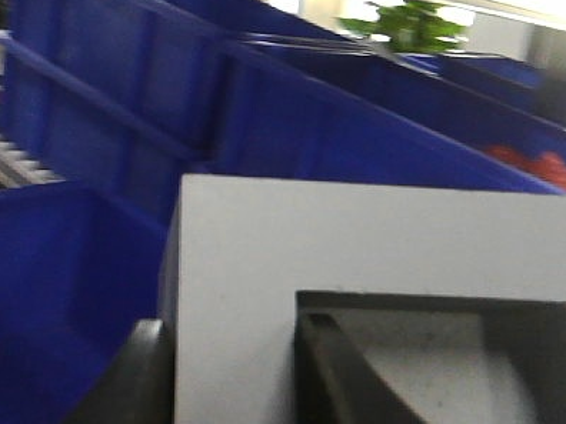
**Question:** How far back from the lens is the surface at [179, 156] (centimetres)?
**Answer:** 86.9 centimetres.

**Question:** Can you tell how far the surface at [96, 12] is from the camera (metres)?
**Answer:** 0.890 metres.

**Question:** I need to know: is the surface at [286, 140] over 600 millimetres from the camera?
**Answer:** Yes.

